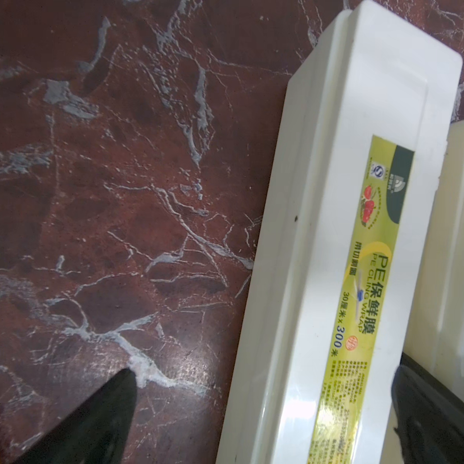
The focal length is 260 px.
- jaw tips to the labelled dispensers forward along the gripper's pointing direction (centimetres): 4.9
- left or right from the fingertips to the labelled dispensers: right
- the labelled dispensers vertical offset from gripper line, end-effector frame (centimetres): 0.3 up
